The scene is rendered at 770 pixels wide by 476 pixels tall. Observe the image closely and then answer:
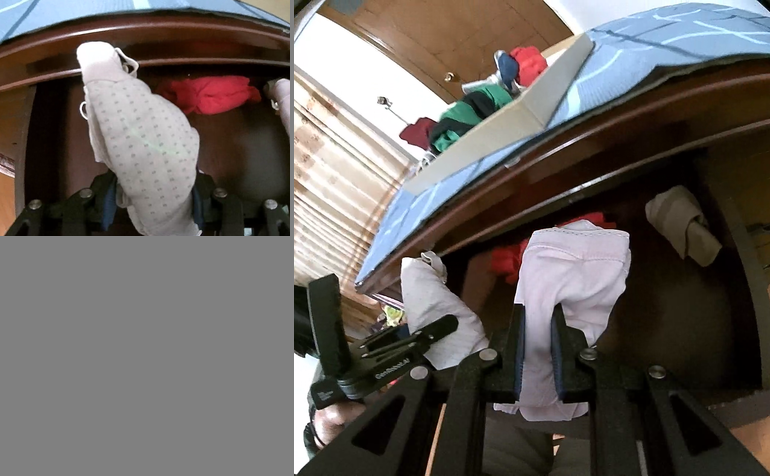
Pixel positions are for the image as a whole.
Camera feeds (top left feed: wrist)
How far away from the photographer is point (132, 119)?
83 mm

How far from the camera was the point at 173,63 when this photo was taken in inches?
6.16

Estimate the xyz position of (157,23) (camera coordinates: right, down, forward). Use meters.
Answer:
(0.008, -0.064, 0.105)

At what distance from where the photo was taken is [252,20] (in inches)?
4.41

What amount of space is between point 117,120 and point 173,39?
0.251 ft

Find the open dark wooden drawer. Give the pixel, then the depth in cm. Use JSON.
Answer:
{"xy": [252, 149], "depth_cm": 20.9}

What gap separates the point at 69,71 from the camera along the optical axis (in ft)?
0.474

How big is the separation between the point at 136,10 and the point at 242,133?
212 mm

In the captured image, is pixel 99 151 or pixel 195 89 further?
pixel 195 89

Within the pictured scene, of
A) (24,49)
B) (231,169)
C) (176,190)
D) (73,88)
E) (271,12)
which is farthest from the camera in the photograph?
(73,88)

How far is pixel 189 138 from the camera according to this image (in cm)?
8.9

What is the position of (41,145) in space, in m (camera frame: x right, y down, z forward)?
(-0.110, 0.029, 0.160)

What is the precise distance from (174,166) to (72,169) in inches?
6.35

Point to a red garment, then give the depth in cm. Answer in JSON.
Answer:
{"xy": [209, 95], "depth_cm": 20.5}

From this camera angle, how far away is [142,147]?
0.081 m

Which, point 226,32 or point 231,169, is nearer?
point 226,32

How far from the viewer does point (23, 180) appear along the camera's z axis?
0.376ft

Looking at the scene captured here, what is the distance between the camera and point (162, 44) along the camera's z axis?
5.20 inches

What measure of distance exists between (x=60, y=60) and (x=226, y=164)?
0.219 m
